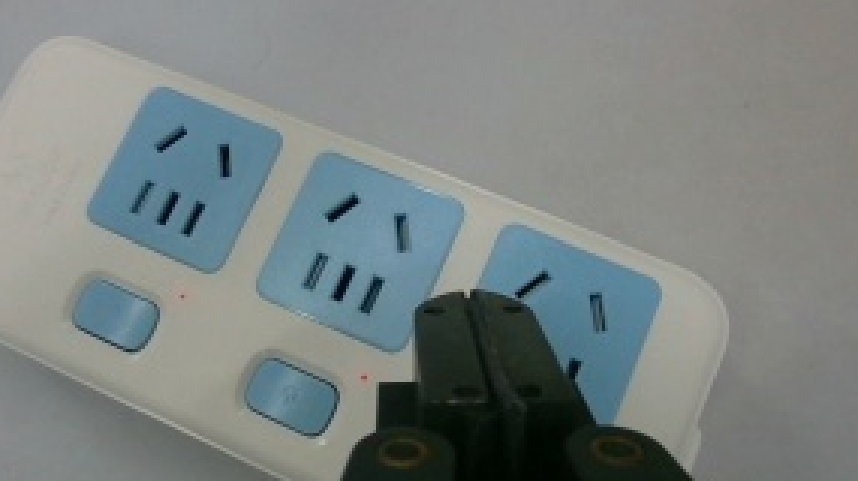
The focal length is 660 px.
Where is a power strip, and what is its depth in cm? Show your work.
Position in the image: (200, 251)
Opposite edges: (262, 467), (385, 153)
Size in the image = √((385 − 262)² + (467 − 153)²) = 337 px
Physical size ≈ 6.9 cm
Depth = focal length × physical size / size in the image = 660 × 6.9 / 337 = 13.5 cm
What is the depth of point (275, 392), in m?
0.131
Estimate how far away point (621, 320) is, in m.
0.129
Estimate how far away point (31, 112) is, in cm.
14.7
